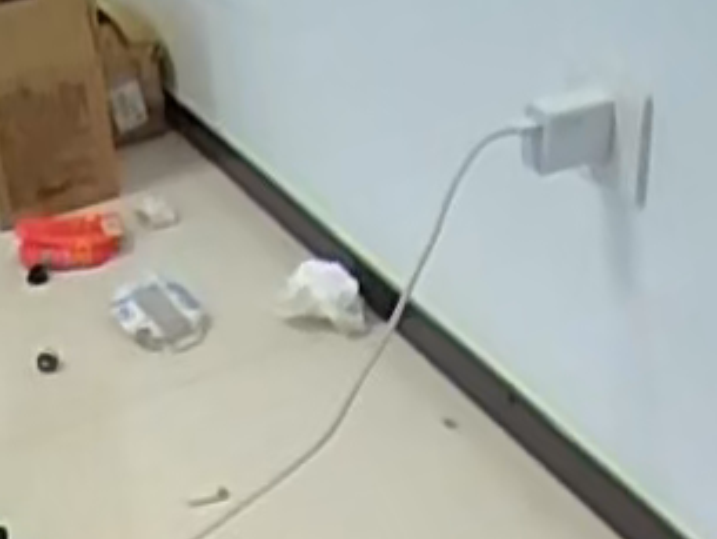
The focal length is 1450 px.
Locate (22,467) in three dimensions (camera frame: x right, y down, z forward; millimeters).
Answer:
(-285, 168, 1225)

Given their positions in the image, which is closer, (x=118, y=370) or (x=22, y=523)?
(x=22, y=523)

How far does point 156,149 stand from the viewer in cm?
174.4

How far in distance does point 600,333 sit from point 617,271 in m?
0.05

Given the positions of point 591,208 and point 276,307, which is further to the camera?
point 276,307

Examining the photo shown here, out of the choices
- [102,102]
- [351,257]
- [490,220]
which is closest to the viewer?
[490,220]

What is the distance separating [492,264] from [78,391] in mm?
484

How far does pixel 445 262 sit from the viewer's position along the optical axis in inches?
40.29

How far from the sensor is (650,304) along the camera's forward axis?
1083 mm

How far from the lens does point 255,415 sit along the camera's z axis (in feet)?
4.27

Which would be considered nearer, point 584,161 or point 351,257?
point 584,161

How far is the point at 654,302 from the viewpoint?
3.552 feet

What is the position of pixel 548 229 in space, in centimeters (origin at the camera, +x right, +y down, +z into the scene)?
(13.6, -2.9, 104.5)

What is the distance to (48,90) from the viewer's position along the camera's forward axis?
1564mm

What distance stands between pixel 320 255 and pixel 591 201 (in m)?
0.46

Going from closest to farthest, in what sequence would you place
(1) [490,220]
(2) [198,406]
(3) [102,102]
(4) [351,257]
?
1. (1) [490,220]
2. (2) [198,406]
3. (4) [351,257]
4. (3) [102,102]

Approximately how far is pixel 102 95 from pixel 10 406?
47.4 centimetres

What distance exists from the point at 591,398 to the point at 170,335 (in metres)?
0.49

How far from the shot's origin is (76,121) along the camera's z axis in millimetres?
1599

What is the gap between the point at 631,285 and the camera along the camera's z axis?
3.522 feet

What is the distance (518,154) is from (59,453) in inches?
19.77

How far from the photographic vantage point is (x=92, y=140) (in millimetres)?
1623

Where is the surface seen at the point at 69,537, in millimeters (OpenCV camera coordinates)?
(-236, 219, 1177)
